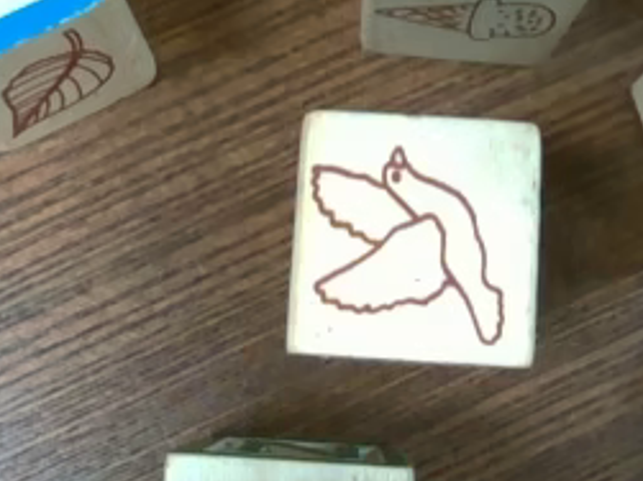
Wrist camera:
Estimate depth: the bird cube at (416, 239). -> 9.9 centimeters.
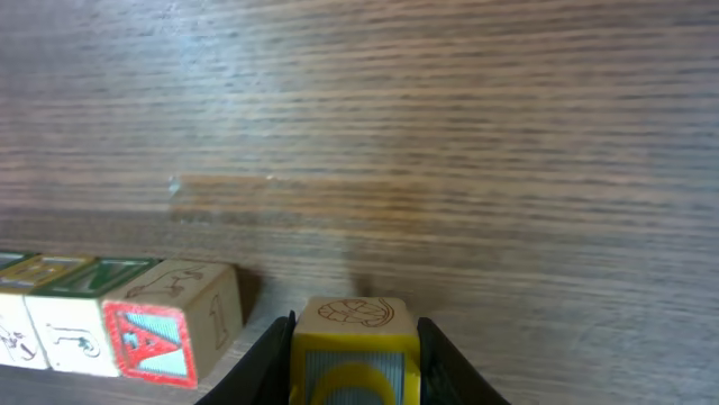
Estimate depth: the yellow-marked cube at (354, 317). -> 9.1 centimeters.
